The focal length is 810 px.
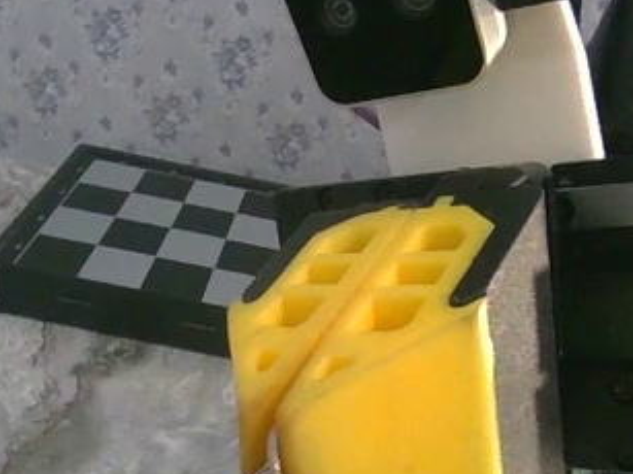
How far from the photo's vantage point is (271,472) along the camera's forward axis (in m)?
0.12

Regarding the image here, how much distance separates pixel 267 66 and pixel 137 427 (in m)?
0.37

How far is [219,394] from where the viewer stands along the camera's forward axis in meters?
0.50

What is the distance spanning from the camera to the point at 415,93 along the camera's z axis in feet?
0.60

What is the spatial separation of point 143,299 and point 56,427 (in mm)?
98

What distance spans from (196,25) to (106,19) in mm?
82

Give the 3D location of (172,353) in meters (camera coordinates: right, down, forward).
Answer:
(-0.094, 0.076, 0.523)

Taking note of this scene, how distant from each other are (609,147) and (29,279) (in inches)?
15.24

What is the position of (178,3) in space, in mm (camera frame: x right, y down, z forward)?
(-116, -194, 710)

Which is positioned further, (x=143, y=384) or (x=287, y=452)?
(x=143, y=384)

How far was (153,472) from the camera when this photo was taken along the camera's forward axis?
0.43m

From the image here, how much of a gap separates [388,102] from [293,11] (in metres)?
0.03

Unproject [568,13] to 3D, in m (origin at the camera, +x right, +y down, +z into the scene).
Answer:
(0.053, -0.047, 0.175)

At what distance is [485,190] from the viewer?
16.2cm

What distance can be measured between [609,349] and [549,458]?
0.03m

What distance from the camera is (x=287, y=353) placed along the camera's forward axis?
132 millimetres

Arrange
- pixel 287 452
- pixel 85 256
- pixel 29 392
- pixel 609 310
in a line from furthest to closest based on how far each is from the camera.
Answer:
1. pixel 85 256
2. pixel 29 392
3. pixel 609 310
4. pixel 287 452

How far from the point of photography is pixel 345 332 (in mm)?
131

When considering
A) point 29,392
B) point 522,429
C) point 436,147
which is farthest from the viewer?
point 29,392

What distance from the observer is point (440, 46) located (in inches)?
6.88

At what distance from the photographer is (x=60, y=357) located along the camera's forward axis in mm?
501

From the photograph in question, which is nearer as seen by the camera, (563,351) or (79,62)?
(563,351)

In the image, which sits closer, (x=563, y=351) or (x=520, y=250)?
(x=520, y=250)
